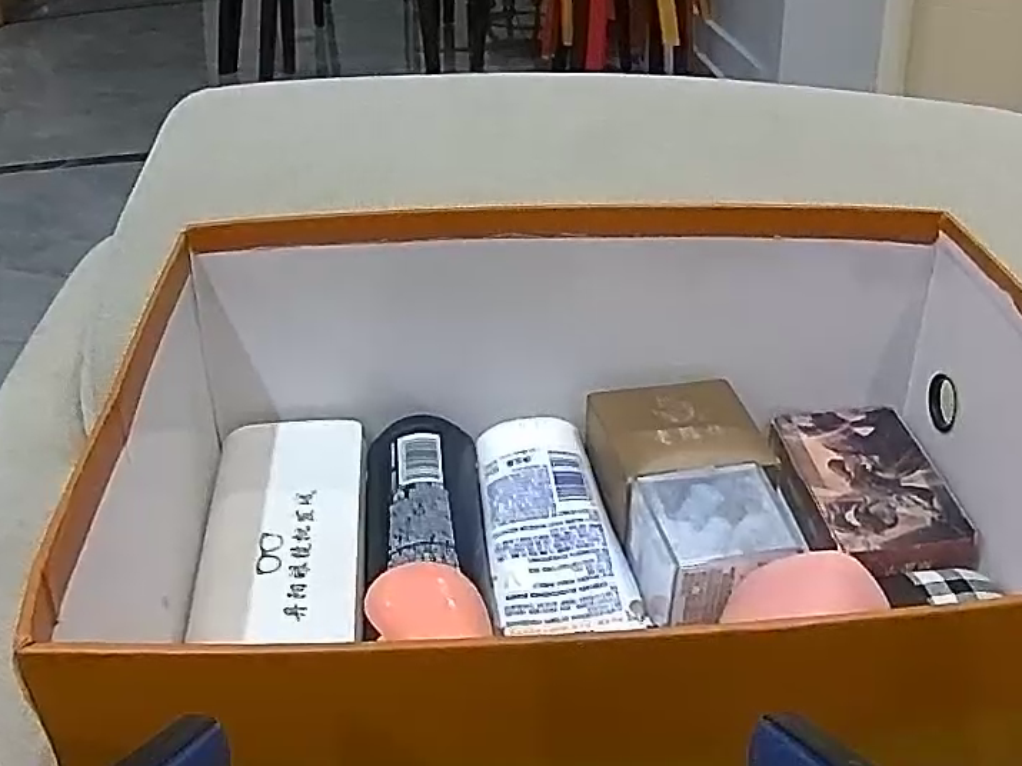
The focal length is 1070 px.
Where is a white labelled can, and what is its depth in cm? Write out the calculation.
Pixel: (555, 525)
Opposite edges: (485, 533), (607, 520)
Span in pixels = sqrt((607 - 485)^2 + (533 - 520)^2) = 123 px
Real span ≈ 4.6 cm
Depth = focal length * real span / span in pixels = 1070 * 4.6 / 123 = 40.0 cm
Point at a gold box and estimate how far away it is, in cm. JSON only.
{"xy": [676, 425], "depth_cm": 40.0}
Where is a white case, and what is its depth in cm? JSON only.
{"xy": [283, 532], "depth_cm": 38.4}
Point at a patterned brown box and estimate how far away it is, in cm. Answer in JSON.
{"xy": [876, 489], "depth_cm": 40.3}
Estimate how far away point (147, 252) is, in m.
0.552
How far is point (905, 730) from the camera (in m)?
0.245
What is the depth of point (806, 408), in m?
0.449
